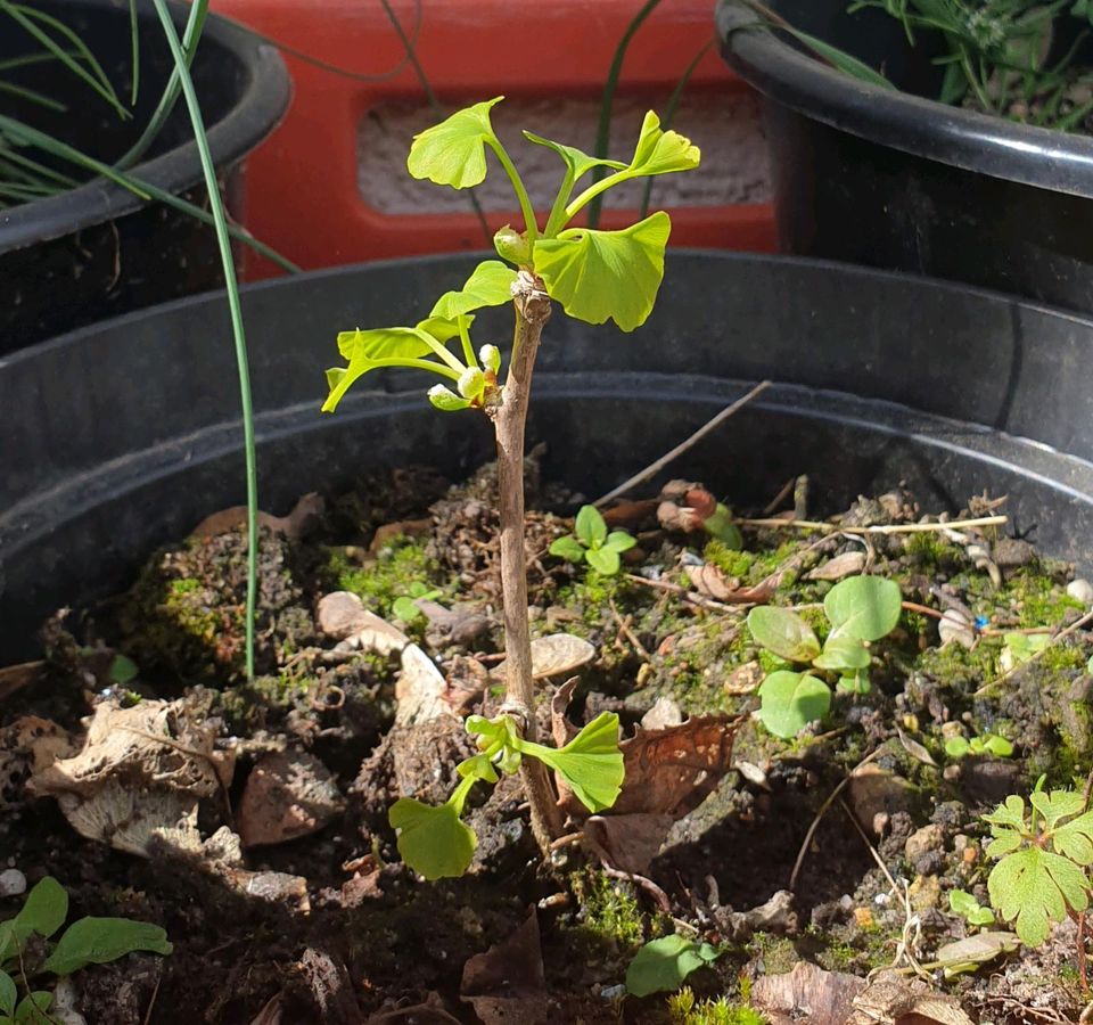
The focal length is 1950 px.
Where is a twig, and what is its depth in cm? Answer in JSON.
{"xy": [879, 527], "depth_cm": 41.0}
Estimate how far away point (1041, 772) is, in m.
0.363
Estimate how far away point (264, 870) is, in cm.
35.3
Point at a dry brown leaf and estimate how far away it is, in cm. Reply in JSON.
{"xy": [264, 519], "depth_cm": 41.9}
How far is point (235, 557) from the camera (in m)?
0.406
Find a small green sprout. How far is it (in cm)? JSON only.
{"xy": [482, 387], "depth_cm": 30.1}
